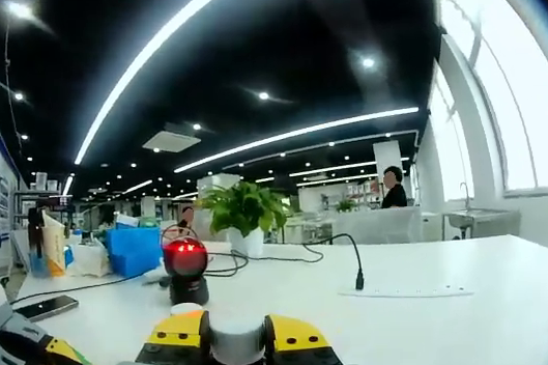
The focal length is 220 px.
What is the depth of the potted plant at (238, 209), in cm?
87.1
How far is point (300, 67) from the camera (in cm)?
243.8
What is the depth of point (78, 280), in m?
0.50
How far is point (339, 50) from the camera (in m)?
2.03
